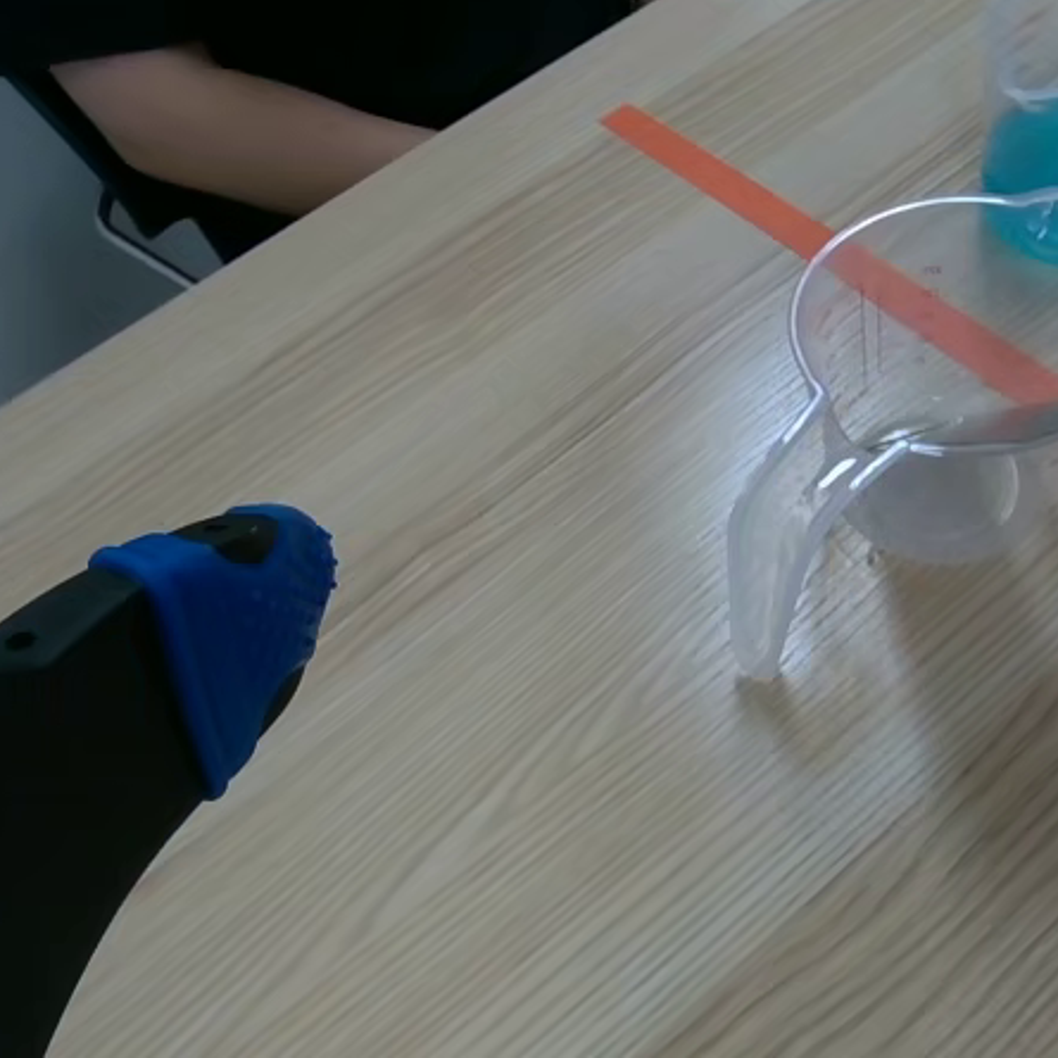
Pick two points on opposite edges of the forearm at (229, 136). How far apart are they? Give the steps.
Real size ≈ 7.8 cm
Edge pixels: (211, 191), (250, 76)
Apparent size = √((250 - 211)² + (191 - 76)²) = 121 px
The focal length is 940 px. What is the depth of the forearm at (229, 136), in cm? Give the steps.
Depth = focal length × real size / apparent size = 940 × 7.8 / 121 = 60.6 cm
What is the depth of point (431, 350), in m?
0.406
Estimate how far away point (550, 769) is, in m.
0.297
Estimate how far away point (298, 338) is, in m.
0.424
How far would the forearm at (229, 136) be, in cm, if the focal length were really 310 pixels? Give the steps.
Depth = focal length × real size / apparent size = 310 × 7.8 / 121 = 20.0 cm
